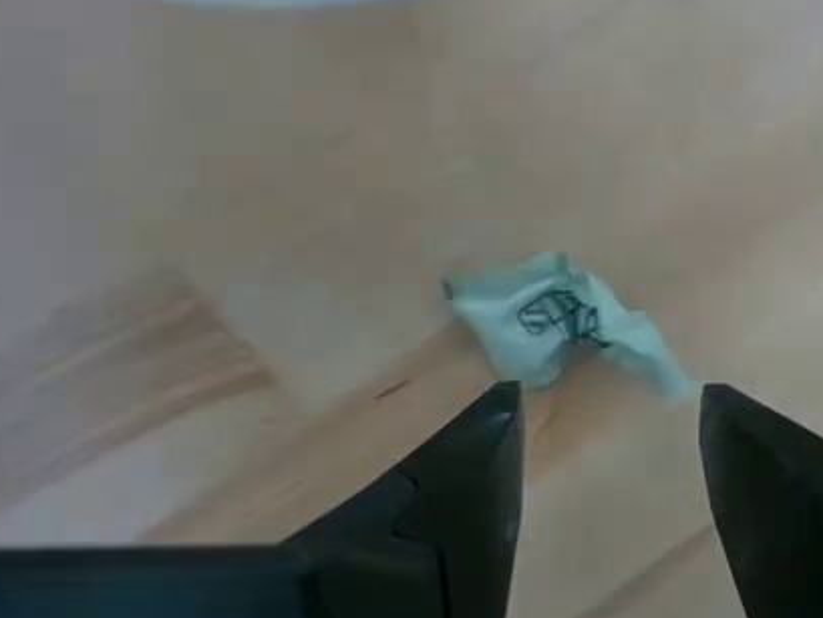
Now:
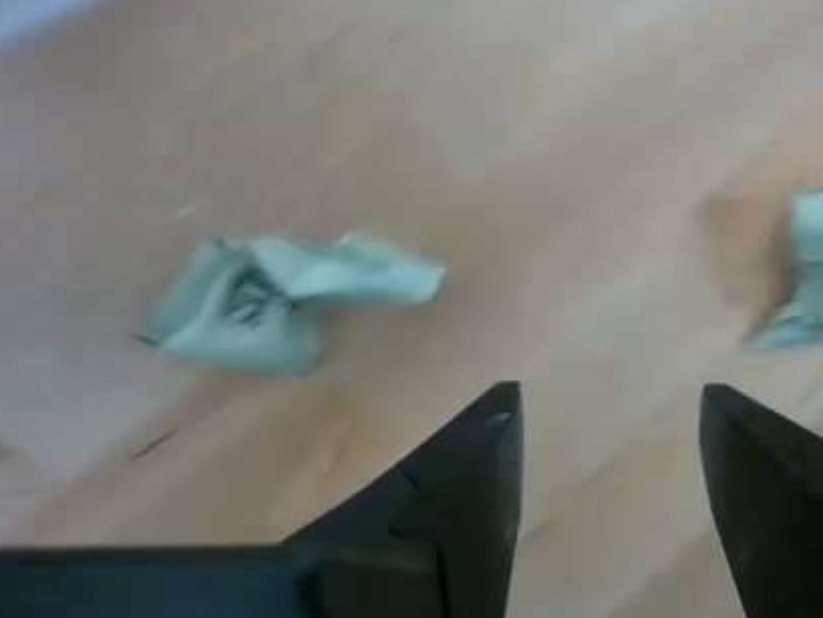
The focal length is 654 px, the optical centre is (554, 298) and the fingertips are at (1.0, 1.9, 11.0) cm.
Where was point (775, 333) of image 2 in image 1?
out of view
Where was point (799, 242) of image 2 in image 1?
out of view
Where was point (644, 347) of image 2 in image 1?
out of view
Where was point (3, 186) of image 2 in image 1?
[312, 131]
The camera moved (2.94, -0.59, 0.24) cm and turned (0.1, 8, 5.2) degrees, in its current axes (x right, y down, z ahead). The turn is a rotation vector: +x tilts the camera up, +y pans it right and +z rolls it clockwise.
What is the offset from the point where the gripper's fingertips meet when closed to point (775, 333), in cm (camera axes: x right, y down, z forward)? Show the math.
Match in image 1: out of view, so can't triangulate
Depth by eye ≈ 19.1 cm
Right of the camera = (x - centre x) * depth / focal length = (775 - 554) * 19.1 / 654 = 6.5 cm
Down from the camera = (y - centre y) * depth / focal length = (333 - 298) * 19.1 / 654 = 1.0 cm
From the fingertips = (right, down, depth) - fingertips = (6.5, 1.0, 19.1) - (1.0, 1.9, 11.0) = (5.5, -0.9, 8.1) cm
Between the fingers? no
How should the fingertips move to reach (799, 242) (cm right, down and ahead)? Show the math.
Match in image 1: out of view, so can't triangulate
Depth by eye ≈ 17.8 cm
Right of the camera = (x - centre x) * depth / focal length = (799 - 554) * 17.8 / 654 = 6.7 cm
Down from the camera = (y - centre y) * depth / focal length = (242 - 298) * 17.8 / 654 = -1.5 cm
From the fingertips = (right, down, depth) - fingertips = (6.7, -1.5, 17.8) - (1.0, 1.9, 11.0) = (5.7, -3.4, 6.8) cm
Between the fingers? no
